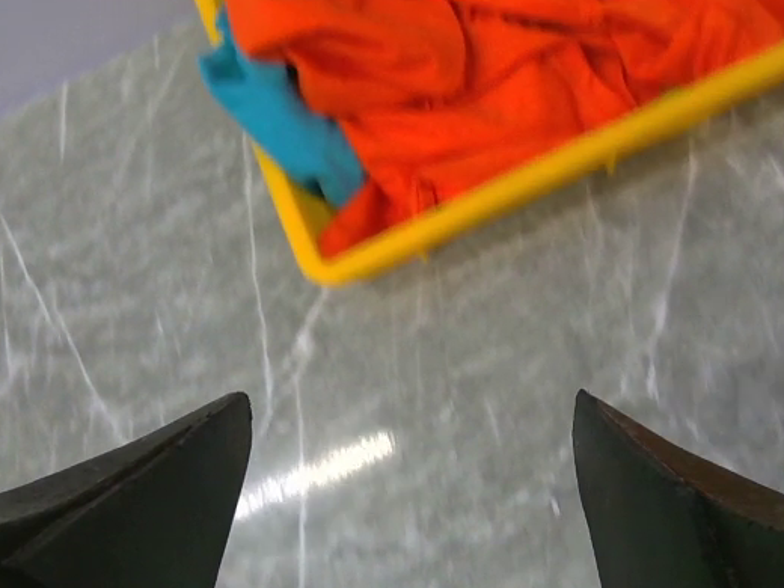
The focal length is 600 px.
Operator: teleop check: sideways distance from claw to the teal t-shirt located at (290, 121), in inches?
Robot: Left 3.0 inches.
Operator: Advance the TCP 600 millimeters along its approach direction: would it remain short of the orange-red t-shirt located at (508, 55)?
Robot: No.
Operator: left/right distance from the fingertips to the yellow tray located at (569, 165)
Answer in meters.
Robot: Right 0.078 meters.
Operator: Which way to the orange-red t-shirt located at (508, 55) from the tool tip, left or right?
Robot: Right.
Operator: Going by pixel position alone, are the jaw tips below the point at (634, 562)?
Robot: No.
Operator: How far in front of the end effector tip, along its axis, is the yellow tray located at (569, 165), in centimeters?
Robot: About 18.9 centimeters.
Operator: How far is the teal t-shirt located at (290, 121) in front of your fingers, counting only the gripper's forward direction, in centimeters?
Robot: About 22.5 centimeters.
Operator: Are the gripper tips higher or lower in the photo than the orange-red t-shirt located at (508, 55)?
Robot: Lower.
